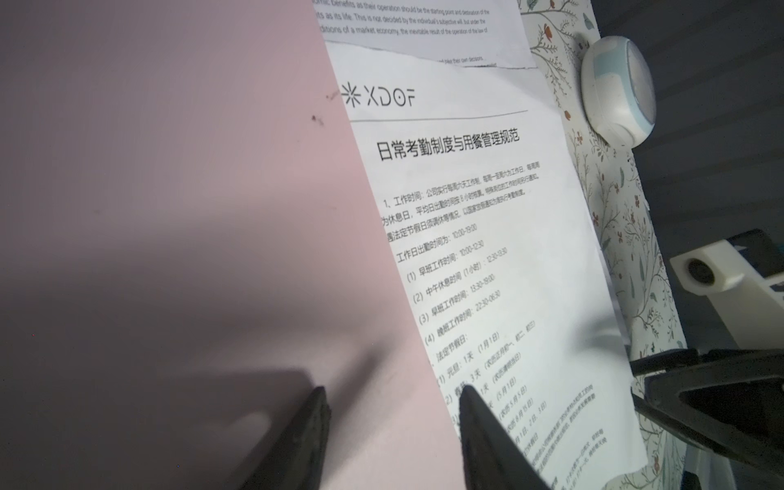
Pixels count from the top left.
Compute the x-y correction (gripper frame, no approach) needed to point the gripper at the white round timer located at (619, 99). In the end effector's frame, pointing the fingers straight at the white round timer located at (619, 99) calls for a shift of 21.6cm to the right and 8.6cm up.
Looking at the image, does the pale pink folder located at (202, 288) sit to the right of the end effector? No.
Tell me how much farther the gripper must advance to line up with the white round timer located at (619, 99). The along-axis distance from the fingertips to the white round timer located at (619, 99) works out to 22.4cm.
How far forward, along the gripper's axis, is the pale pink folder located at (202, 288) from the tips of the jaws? Along where the gripper points, the separation between its tips and the pale pink folder located at (202, 288) is 0.5cm.
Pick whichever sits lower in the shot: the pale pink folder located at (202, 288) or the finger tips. The finger tips are lower in the shot.
